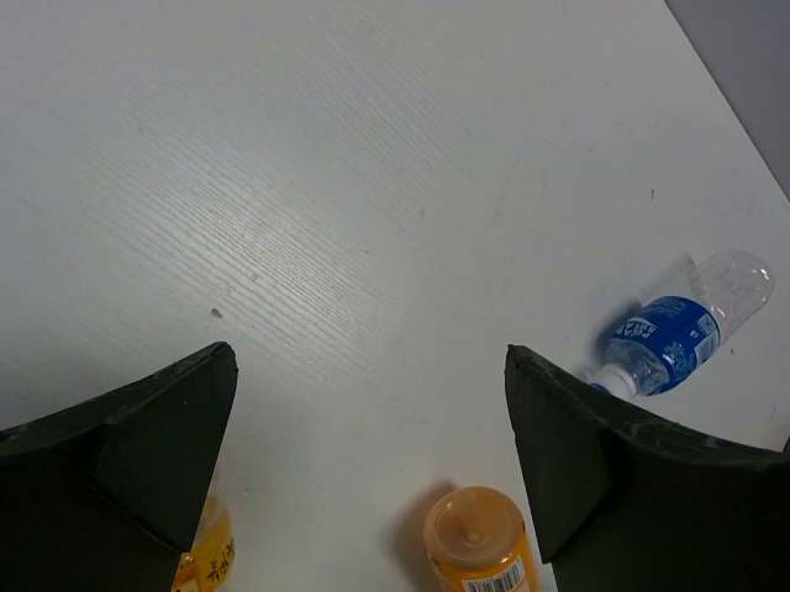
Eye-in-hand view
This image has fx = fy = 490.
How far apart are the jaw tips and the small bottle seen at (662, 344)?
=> 31.2cm.
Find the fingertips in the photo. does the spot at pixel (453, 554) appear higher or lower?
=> Lower.
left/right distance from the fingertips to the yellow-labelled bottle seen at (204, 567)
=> Left: 7.7cm.
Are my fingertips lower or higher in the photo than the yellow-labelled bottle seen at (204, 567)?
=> Higher.
